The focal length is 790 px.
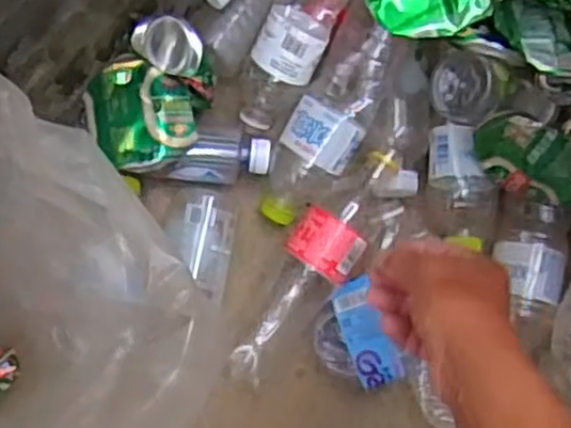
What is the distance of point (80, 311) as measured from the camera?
56.8 cm

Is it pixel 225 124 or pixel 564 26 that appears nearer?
pixel 564 26

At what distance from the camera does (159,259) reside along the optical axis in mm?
456

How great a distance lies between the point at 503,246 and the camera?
0.730 m

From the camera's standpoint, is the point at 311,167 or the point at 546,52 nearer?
the point at 546,52

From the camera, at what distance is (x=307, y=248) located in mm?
675

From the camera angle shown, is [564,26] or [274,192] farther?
[274,192]

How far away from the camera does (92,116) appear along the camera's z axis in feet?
2.254

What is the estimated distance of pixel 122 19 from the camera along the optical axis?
65.2 centimetres

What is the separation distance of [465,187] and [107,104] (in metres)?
0.331

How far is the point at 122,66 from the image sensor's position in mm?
701

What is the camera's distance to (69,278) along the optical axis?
0.523 m

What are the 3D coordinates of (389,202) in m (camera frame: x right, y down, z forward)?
(0.094, -0.011, 0.733)

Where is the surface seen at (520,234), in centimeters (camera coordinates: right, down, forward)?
(21.7, 1.9, 74.9)

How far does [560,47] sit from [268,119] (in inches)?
10.34

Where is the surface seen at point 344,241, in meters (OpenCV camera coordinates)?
(0.049, 0.024, 0.677)

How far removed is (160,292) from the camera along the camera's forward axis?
0.455m

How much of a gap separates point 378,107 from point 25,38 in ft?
1.062

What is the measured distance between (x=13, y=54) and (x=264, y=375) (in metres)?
0.350

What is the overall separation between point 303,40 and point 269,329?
10.04 inches

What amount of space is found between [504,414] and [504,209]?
37.6 centimetres
